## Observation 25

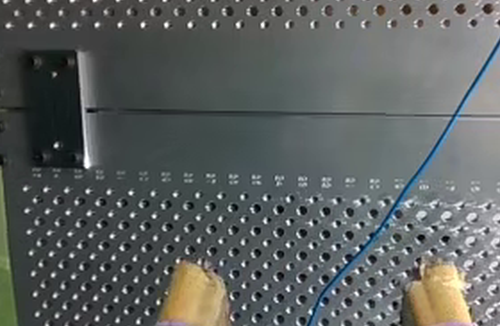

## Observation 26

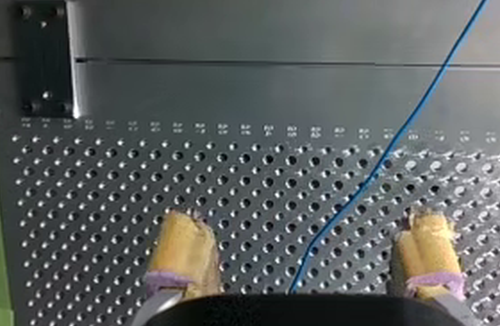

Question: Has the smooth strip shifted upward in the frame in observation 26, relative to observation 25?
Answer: yes

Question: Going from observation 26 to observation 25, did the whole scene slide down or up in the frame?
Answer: down

